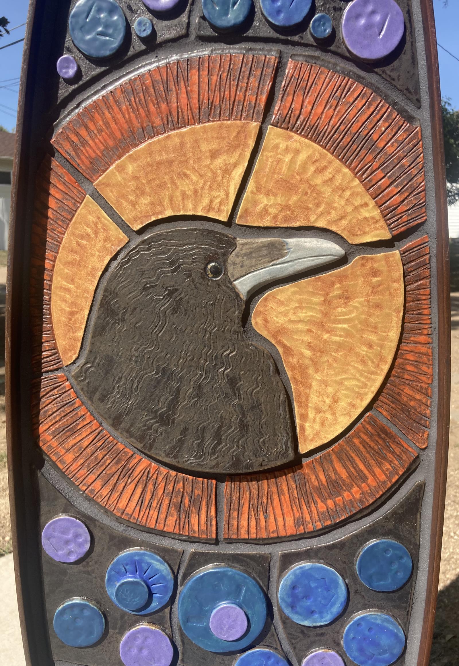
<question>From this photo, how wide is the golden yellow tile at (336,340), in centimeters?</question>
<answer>I'd estimate 10.9 cm.</answer>
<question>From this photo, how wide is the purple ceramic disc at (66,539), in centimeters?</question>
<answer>I'd estimate 3.7 cm.</answer>
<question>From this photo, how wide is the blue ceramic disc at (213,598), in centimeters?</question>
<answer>I'd estimate 6.7 cm.</answer>
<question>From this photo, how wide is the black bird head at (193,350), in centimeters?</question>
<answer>I'd estimate 18.2 cm.</answer>
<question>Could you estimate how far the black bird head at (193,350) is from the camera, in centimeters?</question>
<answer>Close to 48.1 cm.</answer>
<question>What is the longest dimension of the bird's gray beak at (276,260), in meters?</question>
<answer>It comes to about 0.086 m.</answer>
